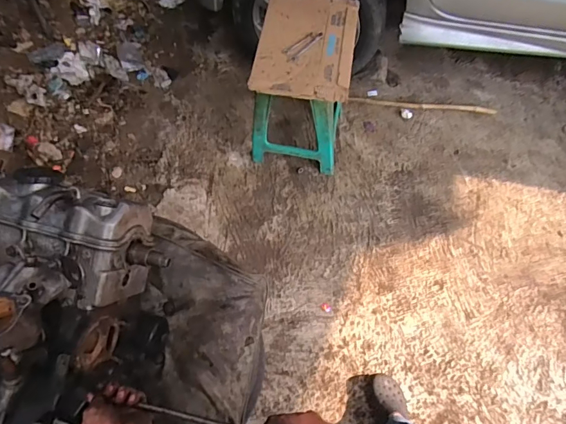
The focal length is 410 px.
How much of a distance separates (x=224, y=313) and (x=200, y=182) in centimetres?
84.6

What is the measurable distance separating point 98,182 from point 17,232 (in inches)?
38.89

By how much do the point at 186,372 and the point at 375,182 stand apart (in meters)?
1.05

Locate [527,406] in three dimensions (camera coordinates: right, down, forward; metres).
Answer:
(0.726, 0.579, 1.220)

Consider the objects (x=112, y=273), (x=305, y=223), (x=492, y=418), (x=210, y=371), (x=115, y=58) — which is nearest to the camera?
(x=112, y=273)

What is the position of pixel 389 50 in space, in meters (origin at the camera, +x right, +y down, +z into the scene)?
(0.455, -0.692, 1.758)

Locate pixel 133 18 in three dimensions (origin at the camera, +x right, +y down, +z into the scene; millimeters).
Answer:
(-661, -857, 1817)

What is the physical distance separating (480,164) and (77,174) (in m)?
1.53

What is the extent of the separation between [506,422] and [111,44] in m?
1.99

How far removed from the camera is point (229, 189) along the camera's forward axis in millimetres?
1563

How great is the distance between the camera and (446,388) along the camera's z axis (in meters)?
1.25

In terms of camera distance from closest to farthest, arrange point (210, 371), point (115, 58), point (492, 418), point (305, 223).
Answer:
point (210, 371) < point (492, 418) < point (305, 223) < point (115, 58)

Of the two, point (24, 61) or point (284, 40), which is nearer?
point (284, 40)

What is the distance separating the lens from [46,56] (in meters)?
1.64

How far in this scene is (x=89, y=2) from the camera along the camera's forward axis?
1.79 meters

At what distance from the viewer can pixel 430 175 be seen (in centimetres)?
157.1

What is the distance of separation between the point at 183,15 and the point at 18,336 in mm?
1705

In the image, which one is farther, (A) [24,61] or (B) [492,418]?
(A) [24,61]

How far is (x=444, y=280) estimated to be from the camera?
1.39 m

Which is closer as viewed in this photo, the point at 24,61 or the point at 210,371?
the point at 210,371

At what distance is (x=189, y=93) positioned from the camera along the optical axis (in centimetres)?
169.3

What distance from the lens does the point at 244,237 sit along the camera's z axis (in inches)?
58.24

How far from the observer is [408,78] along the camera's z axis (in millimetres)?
1748
